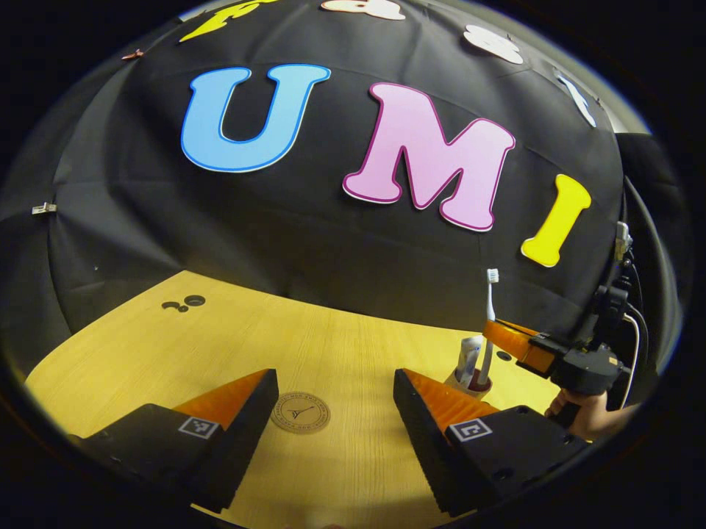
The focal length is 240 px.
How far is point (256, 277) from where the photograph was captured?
558 millimetres

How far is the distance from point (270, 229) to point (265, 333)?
255mm

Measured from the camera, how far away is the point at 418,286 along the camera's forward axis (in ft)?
1.851

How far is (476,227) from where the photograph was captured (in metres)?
0.482

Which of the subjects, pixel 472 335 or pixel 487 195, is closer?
pixel 487 195

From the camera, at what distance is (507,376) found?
441mm

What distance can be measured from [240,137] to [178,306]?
43.8cm

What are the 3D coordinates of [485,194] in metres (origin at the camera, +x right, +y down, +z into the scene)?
(0.299, -0.178, 0.446)

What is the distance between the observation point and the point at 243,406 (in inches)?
3.55

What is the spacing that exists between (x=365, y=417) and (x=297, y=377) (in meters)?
0.138

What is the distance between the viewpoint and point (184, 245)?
0.502m

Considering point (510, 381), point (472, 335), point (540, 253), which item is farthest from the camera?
point (472, 335)

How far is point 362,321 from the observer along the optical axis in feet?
1.924

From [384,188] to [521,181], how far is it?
346 mm

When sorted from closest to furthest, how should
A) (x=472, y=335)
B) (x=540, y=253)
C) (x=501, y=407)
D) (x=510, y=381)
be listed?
(x=501, y=407)
(x=510, y=381)
(x=540, y=253)
(x=472, y=335)

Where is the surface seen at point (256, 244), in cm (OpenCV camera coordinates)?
(-22.3, -5.4, 51.0)

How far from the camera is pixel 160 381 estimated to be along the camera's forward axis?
0.223 m

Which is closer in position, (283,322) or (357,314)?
(283,322)

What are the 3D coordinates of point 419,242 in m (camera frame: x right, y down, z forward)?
(0.147, -0.056, 0.503)

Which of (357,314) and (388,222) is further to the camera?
(357,314)

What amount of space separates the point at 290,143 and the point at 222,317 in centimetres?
43.5

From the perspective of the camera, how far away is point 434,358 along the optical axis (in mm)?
487

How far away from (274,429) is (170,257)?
0.566 meters
